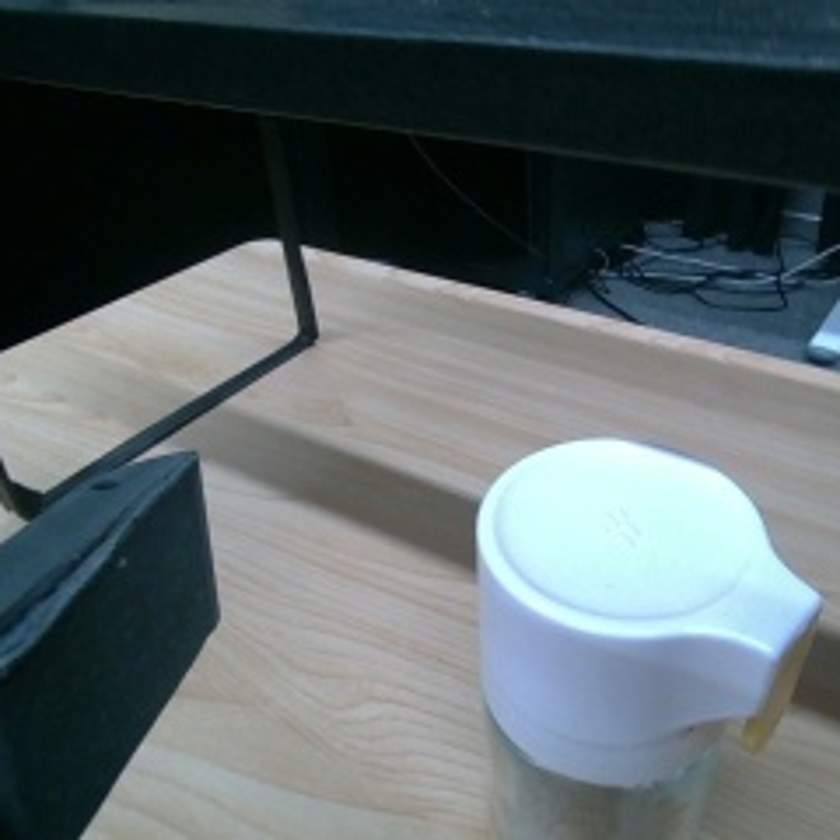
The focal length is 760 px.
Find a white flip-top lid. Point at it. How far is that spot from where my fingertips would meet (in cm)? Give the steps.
Where the fingertips would meet: at (567, 479), depth: about 11.2 cm
White flip-top lid: at (624, 593), depth: about 13.9 cm
Forward = object depth - fingertip depth = 13.9 - 11.2 = 2.7 cm
Right of the fingertips: about 1.3 cm
Down from the fingertips: about 2.3 cm
Straight-line distance = sqrt(forward^2 + right^2 + down^2) = sqrt(2.7^2 + 1.3^2 + 2.3^2) = 3.8 cm
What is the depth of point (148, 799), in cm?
23.9
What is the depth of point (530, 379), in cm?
45.0
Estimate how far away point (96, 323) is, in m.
0.511
